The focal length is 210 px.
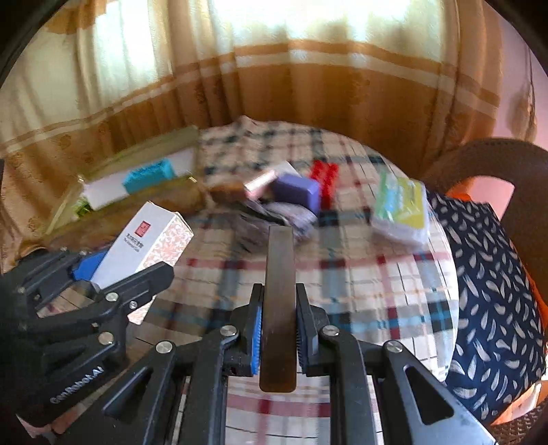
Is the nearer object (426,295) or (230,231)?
(426,295)

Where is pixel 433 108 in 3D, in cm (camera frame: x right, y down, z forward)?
(32.3, -26.3, 28.0)

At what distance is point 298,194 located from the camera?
17.9 centimetres

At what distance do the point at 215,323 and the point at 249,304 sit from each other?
63 millimetres

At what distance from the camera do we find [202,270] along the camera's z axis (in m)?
0.174

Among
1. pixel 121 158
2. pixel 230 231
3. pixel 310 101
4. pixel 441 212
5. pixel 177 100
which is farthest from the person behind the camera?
pixel 177 100

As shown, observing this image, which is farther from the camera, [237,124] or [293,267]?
[237,124]

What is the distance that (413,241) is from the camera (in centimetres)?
14.1

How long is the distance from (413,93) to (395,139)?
141mm

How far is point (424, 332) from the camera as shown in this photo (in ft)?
0.350

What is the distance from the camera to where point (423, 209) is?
0.486ft

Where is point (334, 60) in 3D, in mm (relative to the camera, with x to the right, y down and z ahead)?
(138, -419, 354)

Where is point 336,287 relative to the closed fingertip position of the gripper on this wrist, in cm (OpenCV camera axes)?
(4.3, 0.0, 1.8)

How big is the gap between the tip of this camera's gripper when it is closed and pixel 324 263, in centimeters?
5.3

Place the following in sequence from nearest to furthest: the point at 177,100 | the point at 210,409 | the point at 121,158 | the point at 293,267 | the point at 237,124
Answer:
the point at 210,409
the point at 293,267
the point at 121,158
the point at 237,124
the point at 177,100

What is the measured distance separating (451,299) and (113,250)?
255 mm

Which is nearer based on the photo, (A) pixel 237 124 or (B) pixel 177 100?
(A) pixel 237 124

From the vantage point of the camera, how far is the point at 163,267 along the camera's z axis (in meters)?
0.113

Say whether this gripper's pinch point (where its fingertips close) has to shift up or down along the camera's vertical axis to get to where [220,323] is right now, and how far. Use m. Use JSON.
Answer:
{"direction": "down", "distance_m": 0.027}

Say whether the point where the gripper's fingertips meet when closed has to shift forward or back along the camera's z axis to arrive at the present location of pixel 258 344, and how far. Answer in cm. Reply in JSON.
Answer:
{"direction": "back", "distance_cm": 5.3}

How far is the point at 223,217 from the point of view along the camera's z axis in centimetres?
21.8

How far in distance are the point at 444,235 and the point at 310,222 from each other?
0.449ft

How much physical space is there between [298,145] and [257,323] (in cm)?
28.5

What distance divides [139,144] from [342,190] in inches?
14.07

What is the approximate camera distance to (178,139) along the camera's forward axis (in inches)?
12.75

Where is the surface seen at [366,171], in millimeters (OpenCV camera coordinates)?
(112, -81, 238)

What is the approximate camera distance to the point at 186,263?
0.181m
